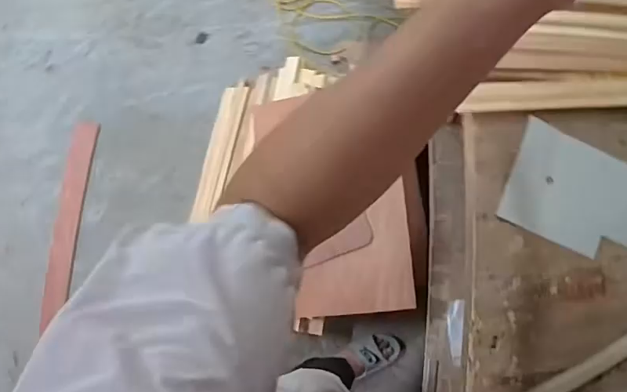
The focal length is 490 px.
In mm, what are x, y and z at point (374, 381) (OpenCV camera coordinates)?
(175, 527, 1294)

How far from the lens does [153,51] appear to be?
1544mm

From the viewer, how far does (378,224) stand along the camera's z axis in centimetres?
118.1

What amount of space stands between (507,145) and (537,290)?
22.4cm

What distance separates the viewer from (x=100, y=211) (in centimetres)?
148.6

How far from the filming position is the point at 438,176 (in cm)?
112.1

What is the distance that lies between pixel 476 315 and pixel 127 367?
1.871ft

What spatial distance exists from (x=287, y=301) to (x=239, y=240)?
45 mm

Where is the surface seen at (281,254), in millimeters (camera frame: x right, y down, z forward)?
(-19, 35, 286)

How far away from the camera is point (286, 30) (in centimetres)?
154.1

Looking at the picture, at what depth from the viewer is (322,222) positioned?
1.028ft

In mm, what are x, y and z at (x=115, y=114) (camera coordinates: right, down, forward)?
(-671, -267, 1532)

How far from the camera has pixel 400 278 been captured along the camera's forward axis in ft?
3.79

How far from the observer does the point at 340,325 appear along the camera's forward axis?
1.30 metres

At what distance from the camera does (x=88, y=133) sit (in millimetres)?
1507
